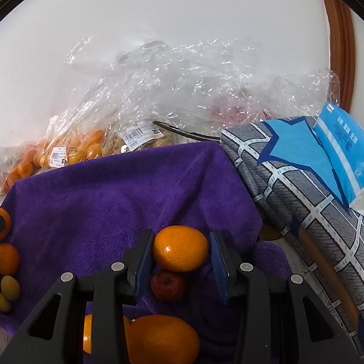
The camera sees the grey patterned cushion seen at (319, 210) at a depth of 9 centimeters.
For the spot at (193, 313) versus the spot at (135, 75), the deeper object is the spot at (135, 75).
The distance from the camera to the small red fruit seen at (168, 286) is 9 centimeters.
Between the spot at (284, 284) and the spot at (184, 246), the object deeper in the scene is the spot at (184, 246).
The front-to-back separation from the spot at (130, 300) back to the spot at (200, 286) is 4 centimeters.
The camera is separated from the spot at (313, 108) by 24 centimeters.
